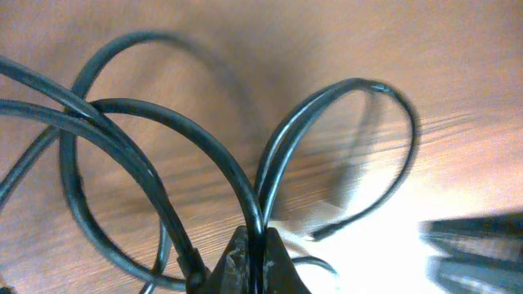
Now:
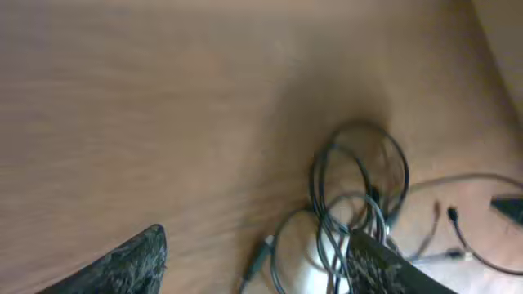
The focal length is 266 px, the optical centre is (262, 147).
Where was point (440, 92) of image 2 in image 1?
[502, 22]
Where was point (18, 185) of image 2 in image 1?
out of view
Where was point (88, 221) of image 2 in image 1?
out of view
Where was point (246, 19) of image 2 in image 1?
out of view
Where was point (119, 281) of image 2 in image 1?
on the gripper
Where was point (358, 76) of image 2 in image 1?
out of view
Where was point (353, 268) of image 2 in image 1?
on the gripper
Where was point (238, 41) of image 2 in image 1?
out of view
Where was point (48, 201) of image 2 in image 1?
out of view
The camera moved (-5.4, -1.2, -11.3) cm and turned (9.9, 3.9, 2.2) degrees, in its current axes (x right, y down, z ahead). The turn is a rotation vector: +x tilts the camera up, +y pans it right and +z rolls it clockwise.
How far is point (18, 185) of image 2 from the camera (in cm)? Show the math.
Same point in image 1: out of view, so can't triangulate
Estimated depth: about 21.7 cm
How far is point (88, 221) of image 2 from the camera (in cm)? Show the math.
Same point in image 1: out of view, so can't triangulate
Estimated depth: about 23.3 cm
